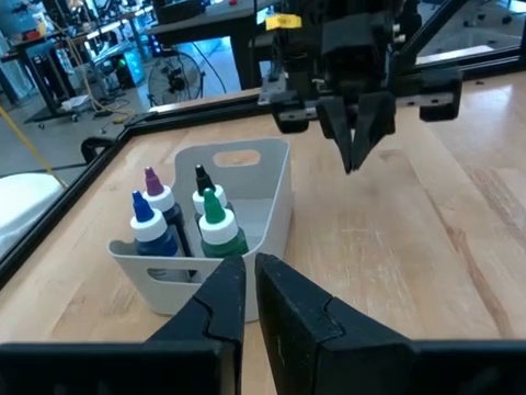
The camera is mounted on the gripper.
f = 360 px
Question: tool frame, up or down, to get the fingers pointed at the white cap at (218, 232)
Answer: down

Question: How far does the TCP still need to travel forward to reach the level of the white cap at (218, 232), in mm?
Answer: 142

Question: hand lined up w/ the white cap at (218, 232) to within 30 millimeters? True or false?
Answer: False

